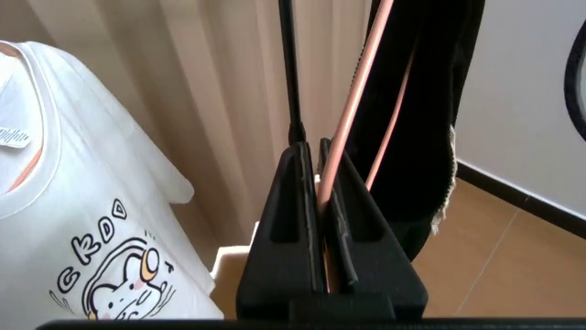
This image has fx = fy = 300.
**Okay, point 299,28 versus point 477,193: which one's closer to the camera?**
Point 299,28, by the look of it.

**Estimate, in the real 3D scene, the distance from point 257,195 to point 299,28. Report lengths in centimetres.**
Roughly 67.5 cm.

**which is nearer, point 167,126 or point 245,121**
Looks like point 167,126.

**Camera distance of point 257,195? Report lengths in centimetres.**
About 127.9 cm.

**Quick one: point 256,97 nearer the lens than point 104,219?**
no

